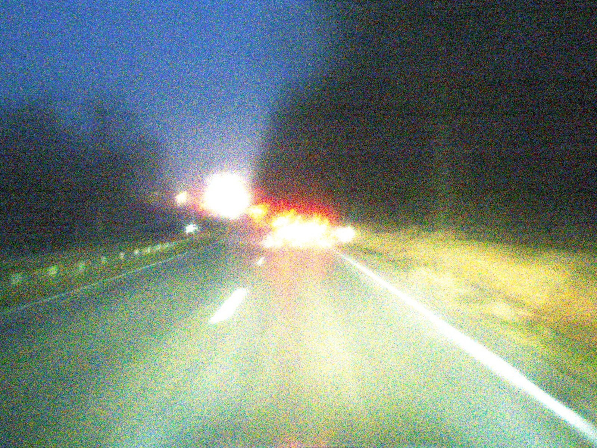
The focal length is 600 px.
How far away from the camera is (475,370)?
632 centimetres

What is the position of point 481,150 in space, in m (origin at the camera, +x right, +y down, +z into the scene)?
(7.03, -2.68, 22.88)

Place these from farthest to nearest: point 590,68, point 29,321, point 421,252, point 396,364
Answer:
point 421,252 > point 590,68 > point 29,321 > point 396,364

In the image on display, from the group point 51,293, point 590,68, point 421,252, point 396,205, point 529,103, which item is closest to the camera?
point 51,293

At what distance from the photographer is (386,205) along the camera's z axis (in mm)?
43604

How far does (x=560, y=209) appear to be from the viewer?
15601mm

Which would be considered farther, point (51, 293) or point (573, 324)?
point (51, 293)

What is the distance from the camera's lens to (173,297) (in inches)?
483

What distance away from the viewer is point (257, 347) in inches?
292

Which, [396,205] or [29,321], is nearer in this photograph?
[29,321]

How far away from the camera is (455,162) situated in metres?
23.8

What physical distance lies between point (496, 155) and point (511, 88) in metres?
3.94

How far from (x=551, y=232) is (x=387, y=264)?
500 cm

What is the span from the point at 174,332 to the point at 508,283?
682cm

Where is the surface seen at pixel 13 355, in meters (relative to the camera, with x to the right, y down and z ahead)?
(-3.26, 1.43, 7.04)

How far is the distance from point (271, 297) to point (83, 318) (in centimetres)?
382

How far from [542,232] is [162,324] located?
1084 centimetres

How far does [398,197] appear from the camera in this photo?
1702 inches

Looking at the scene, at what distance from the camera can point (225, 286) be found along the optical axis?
14068 millimetres

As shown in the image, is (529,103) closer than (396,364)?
No

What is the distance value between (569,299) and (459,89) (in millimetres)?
15538

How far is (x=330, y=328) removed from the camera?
8.60 m

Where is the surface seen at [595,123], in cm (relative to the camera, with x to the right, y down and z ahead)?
(748, -241, 1488)
